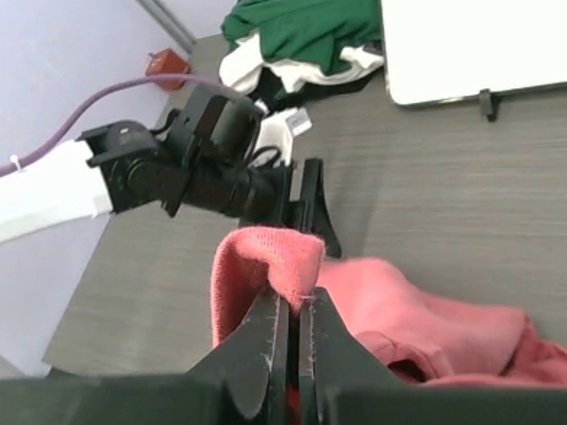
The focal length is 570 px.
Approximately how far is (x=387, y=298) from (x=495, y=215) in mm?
176

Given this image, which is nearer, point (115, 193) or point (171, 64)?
point (115, 193)

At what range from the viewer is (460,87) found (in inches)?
27.43

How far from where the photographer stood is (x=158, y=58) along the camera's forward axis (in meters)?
1.110

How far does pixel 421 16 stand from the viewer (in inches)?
28.04

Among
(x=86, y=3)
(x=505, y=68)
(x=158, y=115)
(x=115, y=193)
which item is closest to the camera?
(x=115, y=193)

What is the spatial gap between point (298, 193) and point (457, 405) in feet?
2.404

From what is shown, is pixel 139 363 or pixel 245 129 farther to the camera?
pixel 139 363

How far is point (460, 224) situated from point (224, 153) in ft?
0.925

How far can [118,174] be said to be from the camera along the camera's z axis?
50.5 cm

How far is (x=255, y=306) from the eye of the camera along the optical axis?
124mm

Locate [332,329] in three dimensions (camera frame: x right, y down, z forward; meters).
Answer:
(0.009, 0.022, 0.107)

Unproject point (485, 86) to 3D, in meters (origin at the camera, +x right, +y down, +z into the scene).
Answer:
(0.243, -0.152, 0.677)

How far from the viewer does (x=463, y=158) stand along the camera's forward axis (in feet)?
2.232

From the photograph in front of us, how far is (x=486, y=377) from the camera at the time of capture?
1.529 ft

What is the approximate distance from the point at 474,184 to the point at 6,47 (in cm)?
75.2

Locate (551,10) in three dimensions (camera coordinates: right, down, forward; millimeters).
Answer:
(296, -222, 617)

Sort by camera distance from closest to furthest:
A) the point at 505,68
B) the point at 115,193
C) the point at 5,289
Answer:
the point at 115,193 → the point at 505,68 → the point at 5,289

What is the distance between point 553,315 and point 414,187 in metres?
0.235

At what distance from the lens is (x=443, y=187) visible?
67.5cm

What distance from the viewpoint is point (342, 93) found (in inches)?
33.88

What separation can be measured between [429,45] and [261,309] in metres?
0.661

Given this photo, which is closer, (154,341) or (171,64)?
(154,341)
